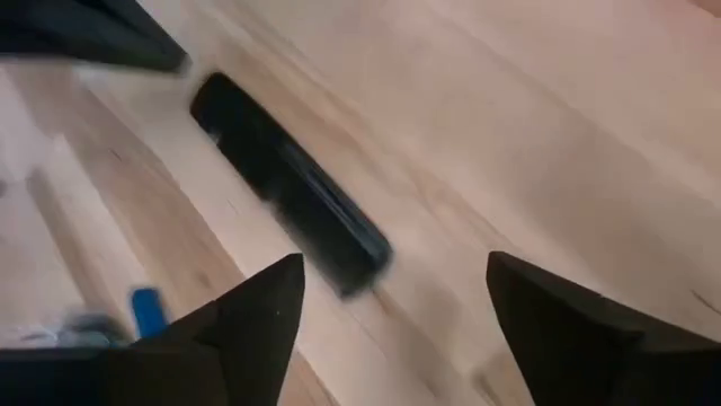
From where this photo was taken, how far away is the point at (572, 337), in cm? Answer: 7.0 centimetres
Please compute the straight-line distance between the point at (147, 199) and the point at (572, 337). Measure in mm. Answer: 193 millimetres
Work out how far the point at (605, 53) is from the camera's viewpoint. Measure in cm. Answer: 11.6 centimetres
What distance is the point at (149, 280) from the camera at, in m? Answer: 0.178 metres
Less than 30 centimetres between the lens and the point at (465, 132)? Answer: Yes
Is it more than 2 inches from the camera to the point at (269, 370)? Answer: Yes
